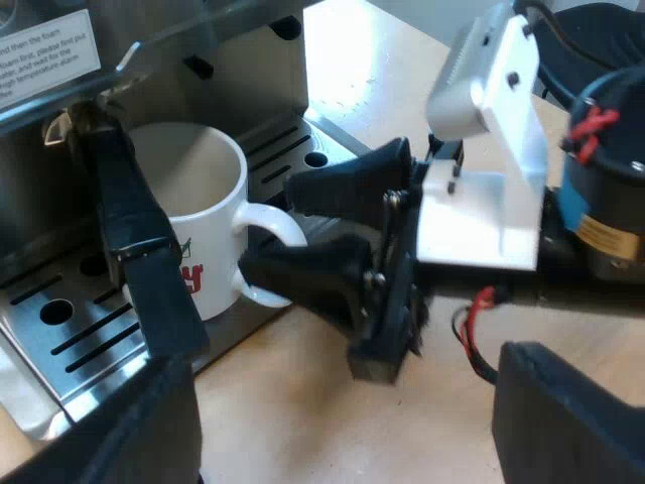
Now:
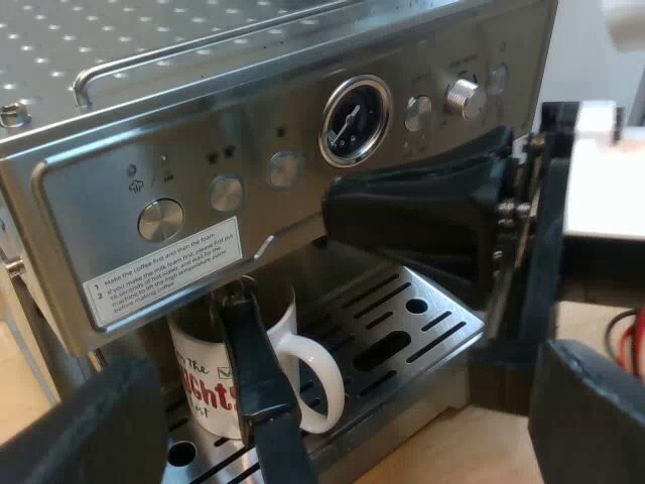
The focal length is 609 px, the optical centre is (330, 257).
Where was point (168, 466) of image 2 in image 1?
[41, 324]
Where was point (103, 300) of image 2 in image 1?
out of view
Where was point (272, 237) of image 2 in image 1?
[138, 44]
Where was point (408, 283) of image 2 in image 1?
[308, 136]
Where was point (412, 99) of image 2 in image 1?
out of view
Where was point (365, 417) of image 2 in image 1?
hidden
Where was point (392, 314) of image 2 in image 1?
[290, 167]
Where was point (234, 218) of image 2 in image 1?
[85, 12]
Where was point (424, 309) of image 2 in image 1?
[324, 162]
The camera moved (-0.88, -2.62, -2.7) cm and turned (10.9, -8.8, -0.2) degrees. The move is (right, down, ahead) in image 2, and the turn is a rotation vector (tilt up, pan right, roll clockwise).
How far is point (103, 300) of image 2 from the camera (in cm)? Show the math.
Match in image 1: out of view, so can't triangulate
Depth by eye ≈ 24.5 cm
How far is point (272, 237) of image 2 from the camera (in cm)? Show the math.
Match in image 1: (138, 44)
Lens distortion: small
Corrected for the turn = (138, 44) rotated by (-10.9, 8.8, 0.2) degrees = (244, 172)
Parallax in y = 172 - 237 = -65 px
Pixels from centre = 172 - 257 = -85 px
Depth = (focal length × move down - pixels from centre × move ahead) / parallax = (609 × (-2.62) - (-85) × (-2.7)) / (-65) = (-1595.58 - 229.5) / (-65) = -1825.08 / (-65) = 28.1 cm
